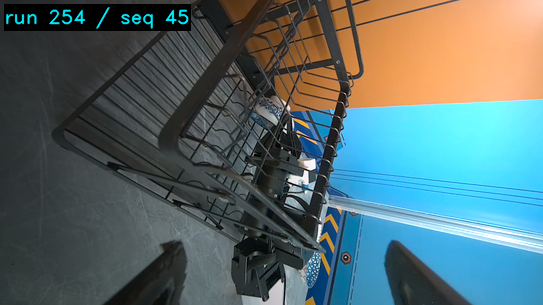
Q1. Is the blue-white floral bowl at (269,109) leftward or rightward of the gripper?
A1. left

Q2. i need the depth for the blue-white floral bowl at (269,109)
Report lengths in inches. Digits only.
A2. 15.7

